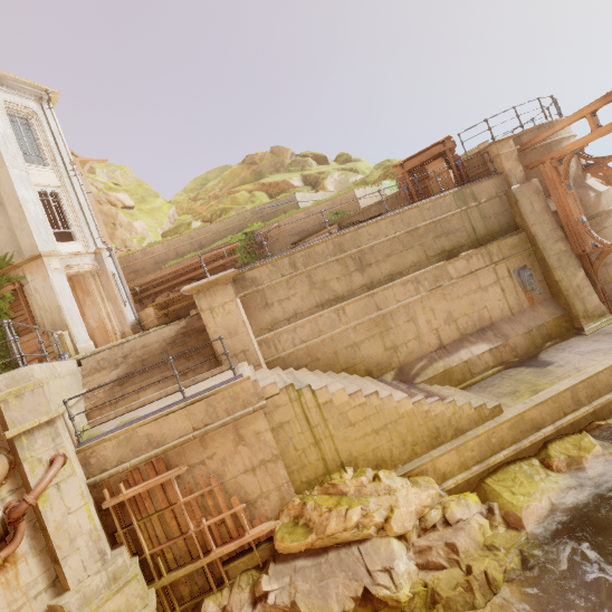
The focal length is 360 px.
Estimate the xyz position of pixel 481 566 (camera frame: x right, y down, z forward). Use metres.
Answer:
(3.25, 4.83, 7.12)

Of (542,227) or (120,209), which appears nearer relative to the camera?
(542,227)

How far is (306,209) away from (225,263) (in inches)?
201

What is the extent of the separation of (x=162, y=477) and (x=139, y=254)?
15.0 metres

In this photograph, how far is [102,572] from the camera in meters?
6.57

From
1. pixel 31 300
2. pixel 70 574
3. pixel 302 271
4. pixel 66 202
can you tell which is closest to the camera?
pixel 70 574

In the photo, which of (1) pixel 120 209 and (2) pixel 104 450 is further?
(1) pixel 120 209

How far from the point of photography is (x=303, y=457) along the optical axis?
821cm

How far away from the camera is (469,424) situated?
29.7 ft

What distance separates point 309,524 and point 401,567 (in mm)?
1879

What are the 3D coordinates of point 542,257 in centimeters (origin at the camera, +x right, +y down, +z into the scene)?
(795, -168, 1241)

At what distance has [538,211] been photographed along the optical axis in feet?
40.8

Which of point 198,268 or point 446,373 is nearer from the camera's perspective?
point 446,373

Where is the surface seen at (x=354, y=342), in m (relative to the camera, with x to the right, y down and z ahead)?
(1.48, 1.09, 11.27)

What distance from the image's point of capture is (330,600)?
6849 mm

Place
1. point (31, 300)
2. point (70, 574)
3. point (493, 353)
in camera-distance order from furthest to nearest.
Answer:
point (31, 300), point (493, 353), point (70, 574)

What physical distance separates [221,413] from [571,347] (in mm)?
10632

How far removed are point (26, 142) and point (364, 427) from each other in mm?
18917

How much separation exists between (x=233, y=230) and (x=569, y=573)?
1815 cm

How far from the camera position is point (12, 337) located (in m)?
6.74

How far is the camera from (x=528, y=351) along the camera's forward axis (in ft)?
39.5

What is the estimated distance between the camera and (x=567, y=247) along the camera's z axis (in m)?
12.4

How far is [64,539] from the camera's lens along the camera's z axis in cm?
643
